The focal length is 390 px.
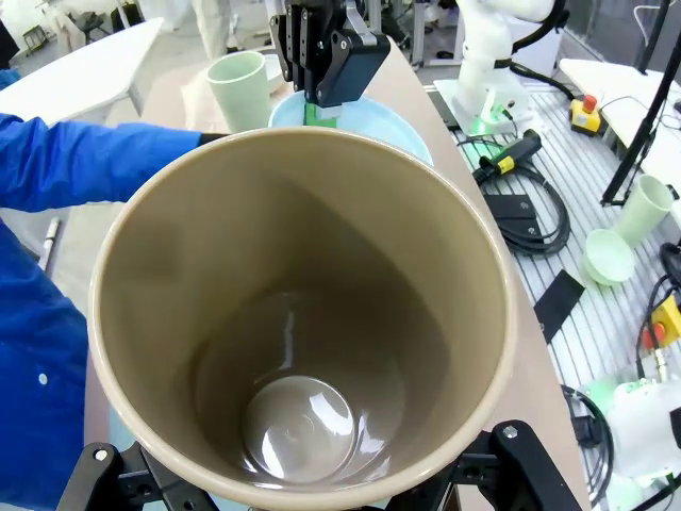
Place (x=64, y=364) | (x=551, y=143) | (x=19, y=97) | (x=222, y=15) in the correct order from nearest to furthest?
1. (x=64, y=364)
2. (x=551, y=143)
3. (x=19, y=97)
4. (x=222, y=15)

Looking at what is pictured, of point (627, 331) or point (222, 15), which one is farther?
point (222, 15)

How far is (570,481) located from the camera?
327mm

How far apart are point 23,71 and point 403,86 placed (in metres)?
4.734

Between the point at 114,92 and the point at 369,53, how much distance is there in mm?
966

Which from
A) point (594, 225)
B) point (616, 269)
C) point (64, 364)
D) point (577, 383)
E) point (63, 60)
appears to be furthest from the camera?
point (63, 60)

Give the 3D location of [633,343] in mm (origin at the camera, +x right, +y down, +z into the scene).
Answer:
(541, 142, 535)

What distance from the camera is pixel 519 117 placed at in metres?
0.808

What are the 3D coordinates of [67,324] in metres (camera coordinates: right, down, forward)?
(-0.369, 0.083, 0.447)

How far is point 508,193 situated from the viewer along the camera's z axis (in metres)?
0.724

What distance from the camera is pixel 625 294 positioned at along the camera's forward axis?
0.587 metres

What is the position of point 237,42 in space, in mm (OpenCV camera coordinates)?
(-730, -1713, 2586)

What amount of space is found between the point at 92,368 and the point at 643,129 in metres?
0.906

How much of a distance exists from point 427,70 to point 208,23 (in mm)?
1451

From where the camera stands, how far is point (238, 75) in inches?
21.40

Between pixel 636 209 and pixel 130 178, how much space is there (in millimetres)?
789

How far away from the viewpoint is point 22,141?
33.2cm

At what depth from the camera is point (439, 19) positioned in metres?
2.546

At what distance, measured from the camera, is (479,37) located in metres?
0.682

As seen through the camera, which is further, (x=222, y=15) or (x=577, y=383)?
(x=222, y=15)

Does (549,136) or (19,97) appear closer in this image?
(549,136)

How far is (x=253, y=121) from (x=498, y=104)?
586 millimetres

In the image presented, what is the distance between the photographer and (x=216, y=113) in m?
0.691
